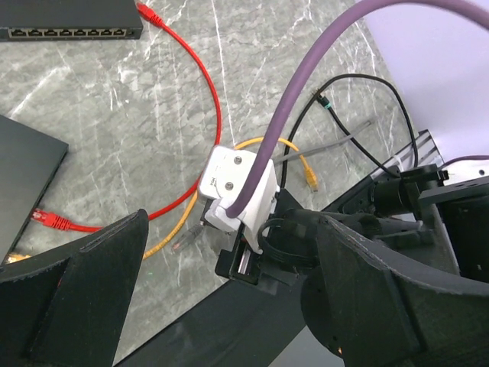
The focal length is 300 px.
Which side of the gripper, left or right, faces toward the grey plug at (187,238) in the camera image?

left

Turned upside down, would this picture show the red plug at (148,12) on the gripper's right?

yes

